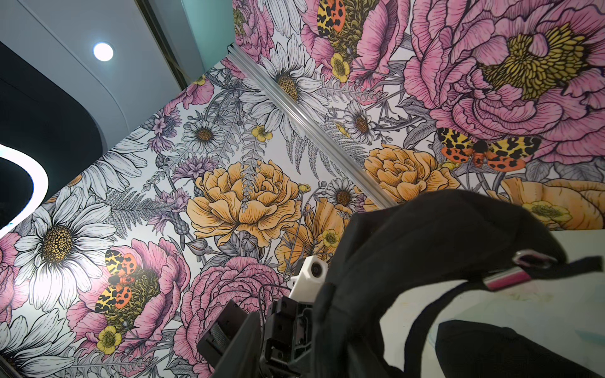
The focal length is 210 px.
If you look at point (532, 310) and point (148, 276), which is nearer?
point (532, 310)

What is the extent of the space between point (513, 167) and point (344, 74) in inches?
15.11

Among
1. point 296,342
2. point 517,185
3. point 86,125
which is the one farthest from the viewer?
point 86,125

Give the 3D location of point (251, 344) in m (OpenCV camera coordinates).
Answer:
(-0.016, 0.049, 0.075)

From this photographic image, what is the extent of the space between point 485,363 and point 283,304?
0.836 feet

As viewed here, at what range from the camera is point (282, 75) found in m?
0.684

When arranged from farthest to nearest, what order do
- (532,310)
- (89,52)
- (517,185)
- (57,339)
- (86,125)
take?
(86,125) → (89,52) → (57,339) → (517,185) → (532,310)

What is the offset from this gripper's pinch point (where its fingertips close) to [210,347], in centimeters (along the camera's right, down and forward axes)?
(-11.7, 13.7, 18.8)

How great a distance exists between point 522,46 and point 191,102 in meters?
0.780

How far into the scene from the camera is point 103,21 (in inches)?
47.11

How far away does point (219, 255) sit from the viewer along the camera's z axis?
2.045 ft

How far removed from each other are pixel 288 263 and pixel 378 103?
0.478 m

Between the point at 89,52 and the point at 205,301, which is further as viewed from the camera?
the point at 89,52

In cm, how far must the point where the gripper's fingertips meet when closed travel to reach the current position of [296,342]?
17.7

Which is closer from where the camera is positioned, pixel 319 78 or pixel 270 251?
pixel 319 78

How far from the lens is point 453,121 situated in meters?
0.408

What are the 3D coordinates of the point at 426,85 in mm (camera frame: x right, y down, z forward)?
(246, -198, 401)

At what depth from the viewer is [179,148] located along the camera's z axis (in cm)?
66.4

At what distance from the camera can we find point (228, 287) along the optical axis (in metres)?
0.612

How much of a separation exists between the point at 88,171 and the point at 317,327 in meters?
0.830

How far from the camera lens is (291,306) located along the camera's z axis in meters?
0.270

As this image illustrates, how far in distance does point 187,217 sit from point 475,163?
729 mm

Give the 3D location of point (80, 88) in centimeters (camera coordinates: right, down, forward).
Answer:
(-132.0, -62.3, 129.1)

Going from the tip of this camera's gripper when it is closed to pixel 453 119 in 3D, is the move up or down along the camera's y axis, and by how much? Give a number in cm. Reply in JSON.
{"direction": "up", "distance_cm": 19.1}

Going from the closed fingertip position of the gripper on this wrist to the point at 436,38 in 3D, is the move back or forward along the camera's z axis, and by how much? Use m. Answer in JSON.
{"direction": "forward", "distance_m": 0.248}

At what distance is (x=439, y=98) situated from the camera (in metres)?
0.400

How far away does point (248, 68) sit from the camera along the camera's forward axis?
0.735 metres
